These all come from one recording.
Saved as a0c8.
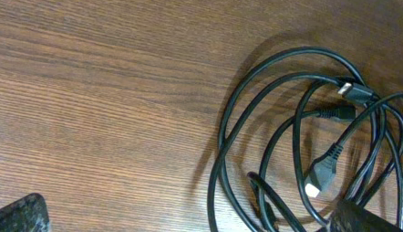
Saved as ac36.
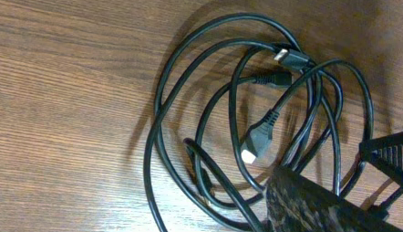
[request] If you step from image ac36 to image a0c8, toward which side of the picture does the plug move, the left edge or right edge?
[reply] Right edge.
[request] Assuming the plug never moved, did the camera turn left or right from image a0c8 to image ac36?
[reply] Right.
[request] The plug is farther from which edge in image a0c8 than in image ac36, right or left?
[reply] Left.
